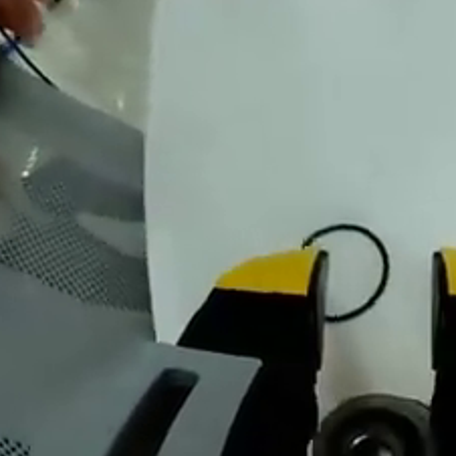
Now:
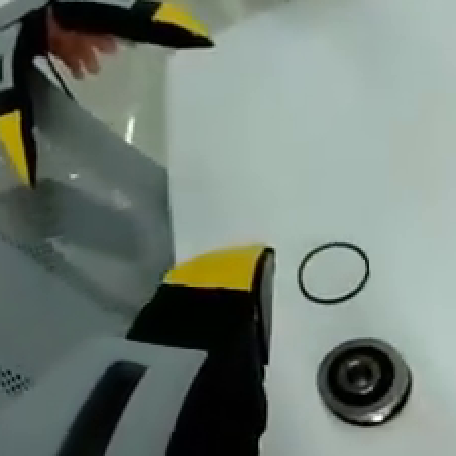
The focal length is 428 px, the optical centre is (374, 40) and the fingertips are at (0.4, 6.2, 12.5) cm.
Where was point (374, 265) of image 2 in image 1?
[393, 255]
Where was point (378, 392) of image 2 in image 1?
out of view
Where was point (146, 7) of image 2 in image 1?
out of view
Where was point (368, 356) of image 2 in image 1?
[382, 424]
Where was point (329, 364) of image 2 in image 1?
[328, 435]
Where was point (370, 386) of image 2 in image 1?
out of view
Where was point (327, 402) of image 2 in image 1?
out of view
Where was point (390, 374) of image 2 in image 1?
[419, 455]
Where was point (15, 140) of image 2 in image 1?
out of view
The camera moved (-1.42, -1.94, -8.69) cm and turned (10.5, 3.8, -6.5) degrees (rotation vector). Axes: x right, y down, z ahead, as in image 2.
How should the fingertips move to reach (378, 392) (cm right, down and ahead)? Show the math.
In image 1: out of view, so can't triangulate
Depth ≈ 13.6 cm
Right of the camera ≈ 0.2 cm
Down from the camera ≈ 14.9 cm
Offset = (right, down, depth) - fingertips = (0.2, 14.9, 13.6) - (0.4, 6.2, 12.5) = (-0.2, 8.7, 1.1) cm
Is that point where the fingertips would close? no
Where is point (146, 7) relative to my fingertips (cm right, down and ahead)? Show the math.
In image 1: out of view, so can't triangulate
Depth ≈ 27.5 cm
Right of the camera ≈ -16.3 cm
Down from the camera ≈ -2.4 cm
Offset = (right, down, depth) - fingertips = (-16.3, -2.4, 27.5) - (0.4, 6.2, 12.5) = (-16.7, -8.6, 15.0) cm
Is that point where the fingertips would close? no
